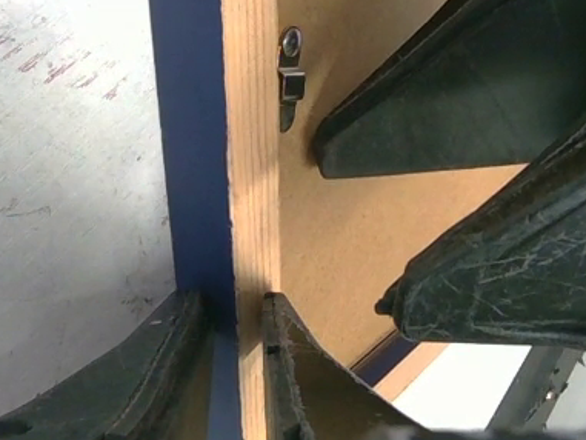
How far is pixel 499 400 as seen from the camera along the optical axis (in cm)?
40.9

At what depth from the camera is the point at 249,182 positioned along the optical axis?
131mm

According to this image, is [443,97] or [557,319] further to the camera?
[443,97]

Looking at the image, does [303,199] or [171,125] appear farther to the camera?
[303,199]

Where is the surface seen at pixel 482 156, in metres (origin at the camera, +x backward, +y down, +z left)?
(-0.167, -0.016, -0.046)

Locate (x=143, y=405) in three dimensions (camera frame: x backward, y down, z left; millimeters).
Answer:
(-81, 23, 19)

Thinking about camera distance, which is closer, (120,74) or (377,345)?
(120,74)

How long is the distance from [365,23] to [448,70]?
0.026 m

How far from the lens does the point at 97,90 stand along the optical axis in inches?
4.75

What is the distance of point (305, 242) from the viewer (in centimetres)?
17.1

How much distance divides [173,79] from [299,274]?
0.066 meters

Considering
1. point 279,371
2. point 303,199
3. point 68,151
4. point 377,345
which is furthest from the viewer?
point 377,345

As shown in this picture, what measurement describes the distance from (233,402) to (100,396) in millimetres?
71

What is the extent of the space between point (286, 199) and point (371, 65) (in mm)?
43

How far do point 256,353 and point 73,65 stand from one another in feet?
0.240

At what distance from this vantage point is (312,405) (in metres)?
0.082

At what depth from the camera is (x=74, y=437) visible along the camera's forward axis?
0.067 meters

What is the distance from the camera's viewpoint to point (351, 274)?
19.4 centimetres

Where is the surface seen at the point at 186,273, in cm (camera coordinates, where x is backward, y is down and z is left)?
(-14.6, 1.2, 2.4)

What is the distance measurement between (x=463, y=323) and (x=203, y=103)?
0.199 feet

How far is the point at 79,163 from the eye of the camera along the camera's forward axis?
122mm

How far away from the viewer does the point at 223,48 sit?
117mm

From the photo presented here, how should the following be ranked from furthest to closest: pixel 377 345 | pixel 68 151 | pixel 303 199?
pixel 377 345 → pixel 303 199 → pixel 68 151
